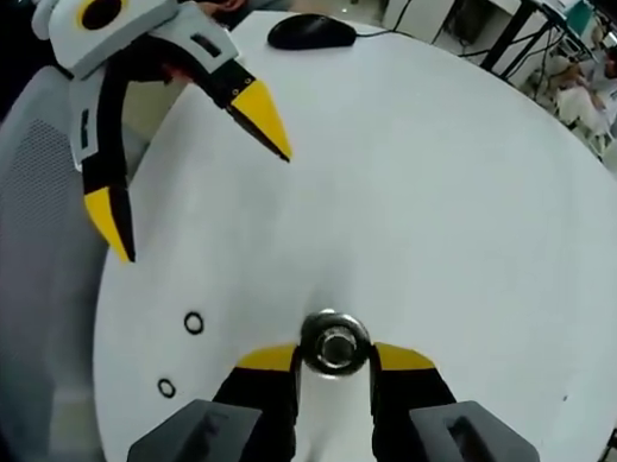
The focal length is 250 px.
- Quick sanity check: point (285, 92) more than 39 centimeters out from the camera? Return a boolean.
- False
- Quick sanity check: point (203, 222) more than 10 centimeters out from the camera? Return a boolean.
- True
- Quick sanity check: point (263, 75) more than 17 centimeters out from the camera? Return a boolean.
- True
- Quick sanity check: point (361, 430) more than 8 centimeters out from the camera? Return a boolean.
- True
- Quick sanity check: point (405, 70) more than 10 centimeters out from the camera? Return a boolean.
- True
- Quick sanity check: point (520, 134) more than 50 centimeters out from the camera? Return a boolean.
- False
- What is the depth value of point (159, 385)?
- Around 16.2 centimeters
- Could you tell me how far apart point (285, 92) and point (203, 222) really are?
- Around 15.6 centimeters
